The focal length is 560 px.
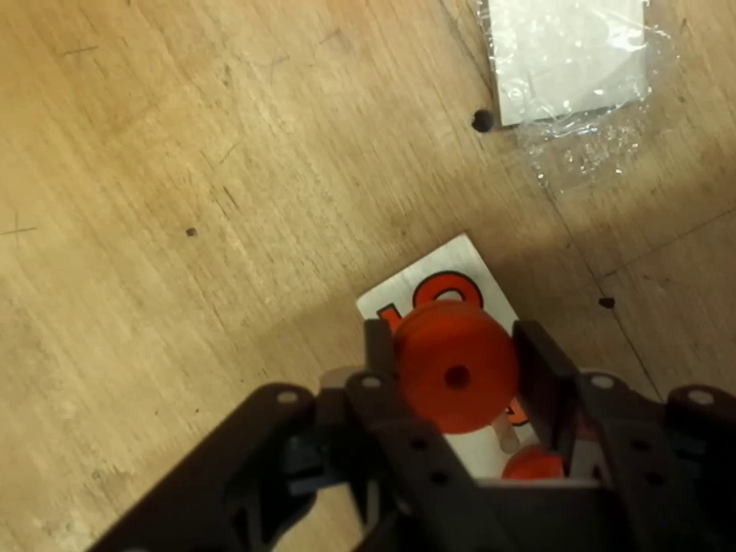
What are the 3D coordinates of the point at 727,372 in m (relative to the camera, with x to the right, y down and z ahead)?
(0.146, 0.039, 0.234)

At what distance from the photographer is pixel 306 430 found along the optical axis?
0.114 meters

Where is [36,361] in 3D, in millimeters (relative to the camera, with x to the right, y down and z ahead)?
(-158, 41, 263)

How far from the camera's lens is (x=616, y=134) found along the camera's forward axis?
221 millimetres

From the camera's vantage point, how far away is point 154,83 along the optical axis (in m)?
0.239

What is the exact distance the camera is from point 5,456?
271mm

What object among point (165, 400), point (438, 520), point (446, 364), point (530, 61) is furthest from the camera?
point (165, 400)

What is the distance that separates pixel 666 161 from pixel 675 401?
13.6 centimetres

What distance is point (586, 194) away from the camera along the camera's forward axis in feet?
0.752

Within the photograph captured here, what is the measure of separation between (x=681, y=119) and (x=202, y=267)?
0.205 metres

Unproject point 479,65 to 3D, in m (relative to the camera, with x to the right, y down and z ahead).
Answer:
(0.044, -0.084, 0.226)

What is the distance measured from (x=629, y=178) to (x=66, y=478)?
0.289m

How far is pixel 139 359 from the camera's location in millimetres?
258

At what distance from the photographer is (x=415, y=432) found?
0.329 feet

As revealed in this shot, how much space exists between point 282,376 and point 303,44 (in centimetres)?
14.2

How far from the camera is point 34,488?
0.272m

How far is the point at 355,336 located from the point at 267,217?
6.5 cm

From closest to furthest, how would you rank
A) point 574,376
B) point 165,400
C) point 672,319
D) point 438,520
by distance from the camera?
point 438,520
point 574,376
point 672,319
point 165,400

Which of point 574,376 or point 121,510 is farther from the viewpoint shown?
point 121,510

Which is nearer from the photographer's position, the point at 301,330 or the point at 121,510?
the point at 301,330

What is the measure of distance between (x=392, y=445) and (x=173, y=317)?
0.600 feet

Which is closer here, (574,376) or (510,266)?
(574,376)

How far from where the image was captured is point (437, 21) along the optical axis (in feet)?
0.740
